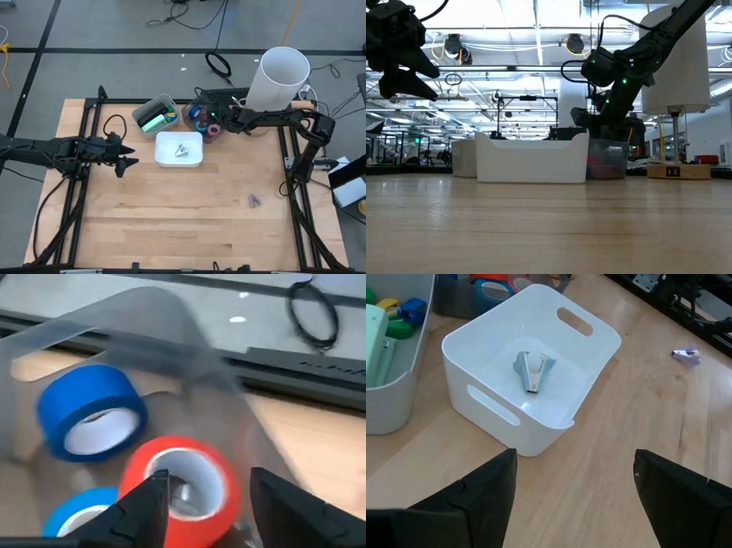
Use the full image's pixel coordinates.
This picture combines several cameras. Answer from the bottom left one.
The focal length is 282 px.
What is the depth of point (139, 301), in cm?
14.7
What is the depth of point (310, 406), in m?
0.20
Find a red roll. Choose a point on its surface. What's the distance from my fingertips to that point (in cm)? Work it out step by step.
Where the fingertips would meet: at (208, 479), depth ≈ 10.9 cm
Red roll: at (194, 491), depth ≈ 15.3 cm
Ahead = object depth - fingertip depth = 15.3 - 10.9 = 4.4 cm
Right of the fingertips ≈ -0.3 cm
Down from the fingertips ≈ 1.4 cm
Distance = √(ahead² + right² + down²) = √(4.4² + (-0.3)² + 1.4²) = 4.6 cm
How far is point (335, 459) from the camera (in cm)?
17.9
